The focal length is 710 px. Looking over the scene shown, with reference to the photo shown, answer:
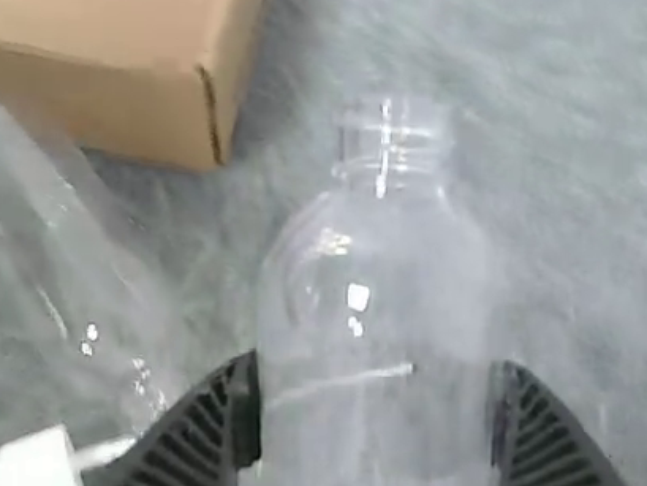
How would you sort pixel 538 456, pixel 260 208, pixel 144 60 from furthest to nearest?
1. pixel 144 60
2. pixel 260 208
3. pixel 538 456

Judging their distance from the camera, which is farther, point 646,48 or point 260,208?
point 646,48

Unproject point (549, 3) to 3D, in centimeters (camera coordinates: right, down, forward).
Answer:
(10.3, -11.0, 32.1)

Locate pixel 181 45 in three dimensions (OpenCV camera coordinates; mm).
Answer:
(-56, -79, 295)

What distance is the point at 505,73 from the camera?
0.300 meters

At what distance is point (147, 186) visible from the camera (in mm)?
264

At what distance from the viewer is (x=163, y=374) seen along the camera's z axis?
0.233 m

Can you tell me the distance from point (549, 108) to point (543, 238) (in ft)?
0.207

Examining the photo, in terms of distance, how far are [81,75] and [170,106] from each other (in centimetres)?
2.7

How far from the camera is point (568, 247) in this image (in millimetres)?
263

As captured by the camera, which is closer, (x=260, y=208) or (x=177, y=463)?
(x=177, y=463)

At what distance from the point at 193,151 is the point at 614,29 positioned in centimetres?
19.9

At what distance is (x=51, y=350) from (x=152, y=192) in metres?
0.064

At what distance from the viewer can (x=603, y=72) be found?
30.4cm

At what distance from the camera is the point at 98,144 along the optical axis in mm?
262

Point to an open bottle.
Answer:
(374, 271)

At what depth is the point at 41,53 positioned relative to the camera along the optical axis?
0.223 metres

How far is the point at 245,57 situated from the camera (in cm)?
28.0
